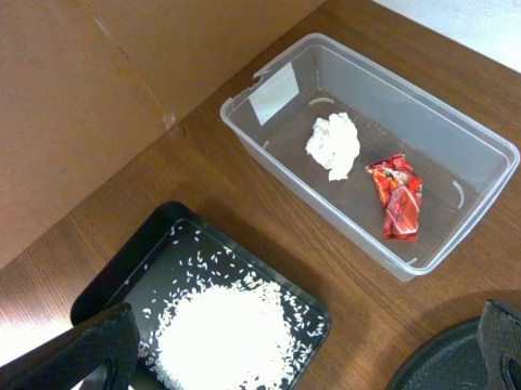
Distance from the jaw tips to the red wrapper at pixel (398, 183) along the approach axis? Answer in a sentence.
The forward distance from the fingertips along the tool axis to the red wrapper at pixel (398, 183) is 331 millimeters.
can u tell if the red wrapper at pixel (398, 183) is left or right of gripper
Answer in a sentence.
Compared with the jaws, the red wrapper at pixel (398, 183) is off to the right.
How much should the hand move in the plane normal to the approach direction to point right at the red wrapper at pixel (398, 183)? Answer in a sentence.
To center the red wrapper at pixel (398, 183) on the tool axis, the gripper moves 107 millimeters right and 107 millimeters down.
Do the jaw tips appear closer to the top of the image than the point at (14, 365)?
Yes.
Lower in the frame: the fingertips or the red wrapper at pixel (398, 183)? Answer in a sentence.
In the frame, the fingertips appear lower than the red wrapper at pixel (398, 183).
